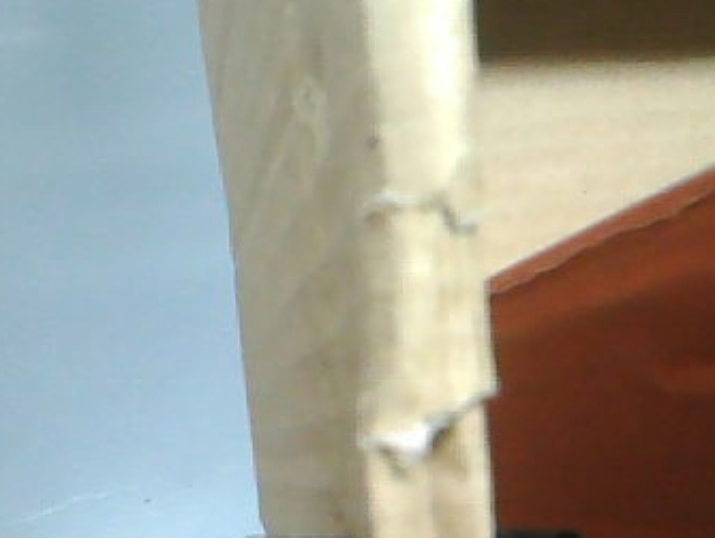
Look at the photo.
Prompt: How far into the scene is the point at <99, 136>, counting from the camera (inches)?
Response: 68.6 in

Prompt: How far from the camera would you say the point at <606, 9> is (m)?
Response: 0.312 m

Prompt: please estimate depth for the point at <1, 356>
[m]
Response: 1.468 m

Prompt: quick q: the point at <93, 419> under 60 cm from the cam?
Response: No

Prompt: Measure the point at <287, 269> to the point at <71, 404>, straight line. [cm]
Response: 137.1 cm

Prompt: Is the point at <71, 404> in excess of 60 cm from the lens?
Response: Yes

